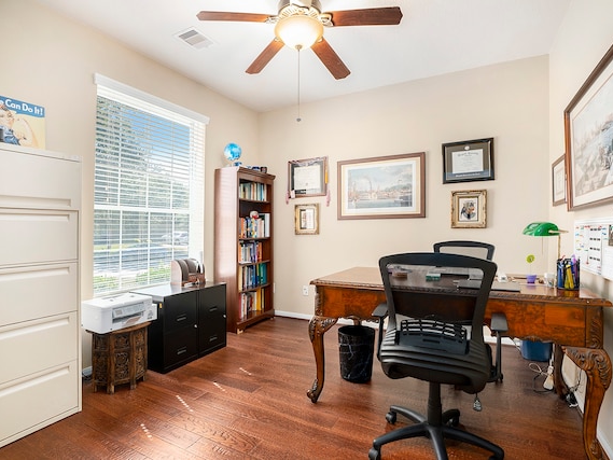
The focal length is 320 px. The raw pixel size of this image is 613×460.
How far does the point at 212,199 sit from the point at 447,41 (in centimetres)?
286

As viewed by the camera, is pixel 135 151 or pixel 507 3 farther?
pixel 135 151

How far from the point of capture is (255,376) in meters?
2.56

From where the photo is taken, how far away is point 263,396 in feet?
7.32

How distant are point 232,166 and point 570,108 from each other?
124 inches

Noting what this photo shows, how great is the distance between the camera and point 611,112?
5.04ft

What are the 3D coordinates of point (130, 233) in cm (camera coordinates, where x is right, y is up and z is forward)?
(-161, -3, 298)

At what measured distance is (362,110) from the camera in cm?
391

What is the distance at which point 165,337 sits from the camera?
262 centimetres

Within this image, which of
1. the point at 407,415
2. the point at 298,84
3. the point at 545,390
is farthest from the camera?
the point at 298,84

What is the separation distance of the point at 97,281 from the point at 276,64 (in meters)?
2.61

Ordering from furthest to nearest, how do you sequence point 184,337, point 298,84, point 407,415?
point 298,84 > point 184,337 > point 407,415

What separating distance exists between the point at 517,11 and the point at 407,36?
2.63 feet

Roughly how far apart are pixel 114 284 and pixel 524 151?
4026mm

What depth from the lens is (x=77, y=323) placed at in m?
2.06

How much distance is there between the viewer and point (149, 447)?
1710 mm

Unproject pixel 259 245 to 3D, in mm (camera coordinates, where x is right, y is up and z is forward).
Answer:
(-614, -197, 4199)

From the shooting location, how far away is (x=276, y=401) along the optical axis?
7.13 ft

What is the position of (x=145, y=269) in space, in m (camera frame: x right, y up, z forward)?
(-1.55, -0.39, 3.13)

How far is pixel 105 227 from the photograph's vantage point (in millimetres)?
2769

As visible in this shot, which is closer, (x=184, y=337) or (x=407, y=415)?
(x=407, y=415)

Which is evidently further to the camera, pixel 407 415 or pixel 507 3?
pixel 507 3

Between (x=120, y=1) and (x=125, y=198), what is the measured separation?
1.52 metres
